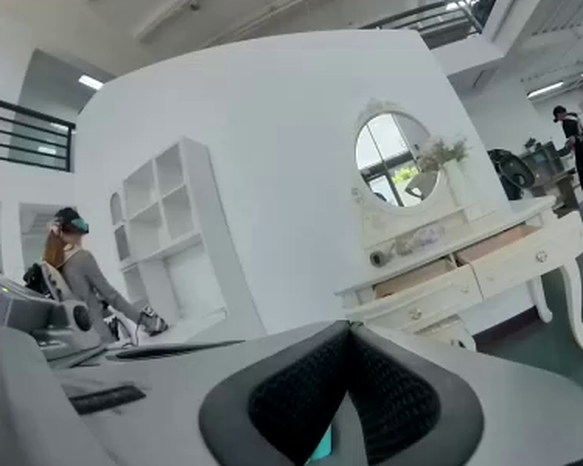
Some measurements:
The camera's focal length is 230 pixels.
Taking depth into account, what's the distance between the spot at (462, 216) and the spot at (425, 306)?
Approximately 0.666m.

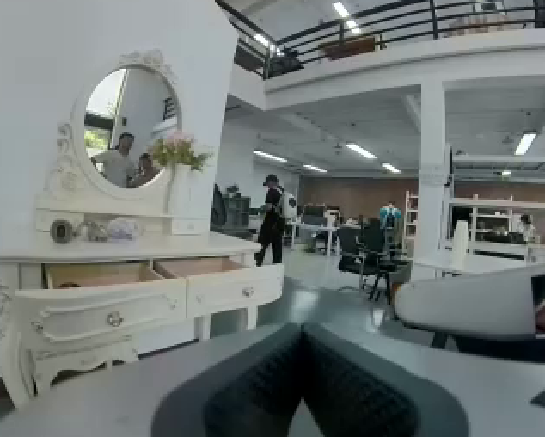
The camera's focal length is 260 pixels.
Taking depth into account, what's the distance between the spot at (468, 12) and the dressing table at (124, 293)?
Approximately 3.947m.

